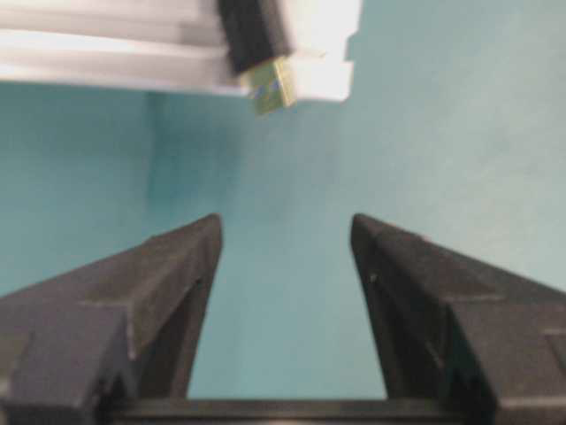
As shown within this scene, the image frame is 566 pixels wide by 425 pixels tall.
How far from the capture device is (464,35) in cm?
19.9

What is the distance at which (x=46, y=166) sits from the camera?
0.187 m

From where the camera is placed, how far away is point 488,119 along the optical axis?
0.209 meters

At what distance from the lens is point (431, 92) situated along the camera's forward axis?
20.2 centimetres

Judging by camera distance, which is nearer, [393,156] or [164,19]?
[164,19]

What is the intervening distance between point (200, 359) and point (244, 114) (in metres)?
0.094

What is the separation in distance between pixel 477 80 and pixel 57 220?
15.6cm

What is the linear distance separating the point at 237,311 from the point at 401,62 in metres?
0.108

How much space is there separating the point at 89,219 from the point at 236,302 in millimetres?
61

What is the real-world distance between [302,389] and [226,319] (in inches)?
1.76

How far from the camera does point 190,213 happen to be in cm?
19.9

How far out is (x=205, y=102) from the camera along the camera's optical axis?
0.191 meters

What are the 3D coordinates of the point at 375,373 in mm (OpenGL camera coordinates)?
(42, -67, -230)

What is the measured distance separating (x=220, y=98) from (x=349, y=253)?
7.5 centimetres

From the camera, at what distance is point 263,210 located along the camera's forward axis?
0.203 metres

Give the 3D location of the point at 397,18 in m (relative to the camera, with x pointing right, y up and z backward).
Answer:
(0.043, 0.066, -0.193)

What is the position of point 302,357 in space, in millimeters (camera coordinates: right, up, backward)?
(12, -59, -222)

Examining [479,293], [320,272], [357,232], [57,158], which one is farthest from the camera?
[320,272]

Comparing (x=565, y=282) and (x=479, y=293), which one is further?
(x=565, y=282)

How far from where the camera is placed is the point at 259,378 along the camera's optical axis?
22.1cm

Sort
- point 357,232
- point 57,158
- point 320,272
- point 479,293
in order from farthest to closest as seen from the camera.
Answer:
point 320,272
point 57,158
point 357,232
point 479,293

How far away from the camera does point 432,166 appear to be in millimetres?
210

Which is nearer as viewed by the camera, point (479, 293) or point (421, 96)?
point (479, 293)
